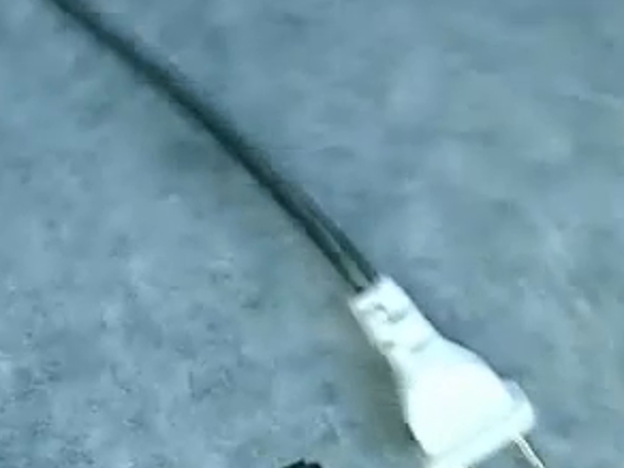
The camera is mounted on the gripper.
Estimate the distance from the camera to point x=580, y=30. Answer in cm. Answer: 17.3 cm
From where this photo was taken, how far away is the loose white plug at x=441, y=396 in cm? Answer: 17.5 cm
What's the z-distance of point x=287, y=321 from the camera in cm? Answer: 18.4 cm
Length of the straight line joining the loose white plug at x=441, y=396 and point x=287, y=321 in cm? Answer: 3.3 cm
What's the as-the-crow-flies distance from point x=266, y=229 to point x=118, y=122 in cm? Answer: 3.2 cm
